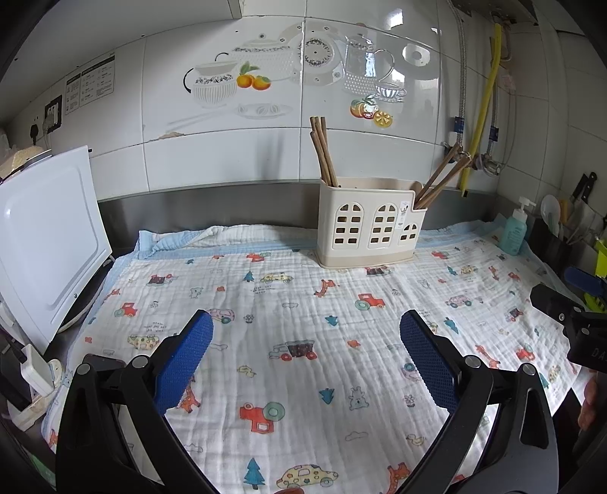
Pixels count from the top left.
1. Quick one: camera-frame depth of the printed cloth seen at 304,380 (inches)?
about 8.5 in
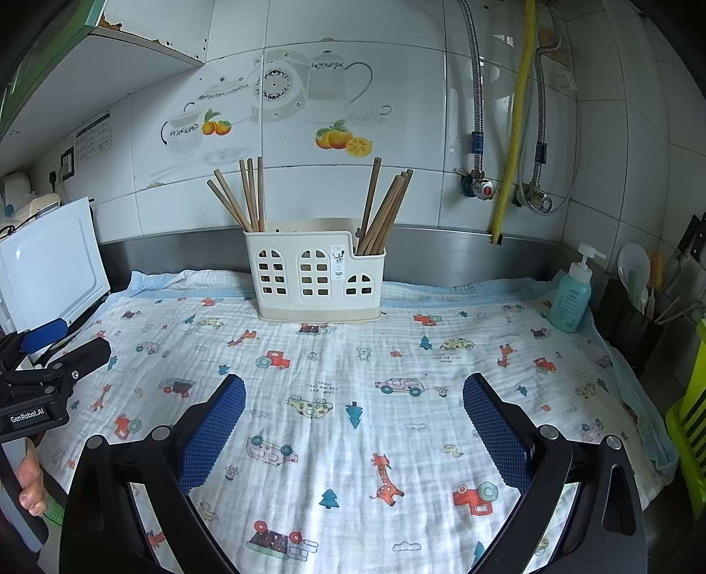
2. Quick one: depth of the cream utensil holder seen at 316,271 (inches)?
about 14.4 in
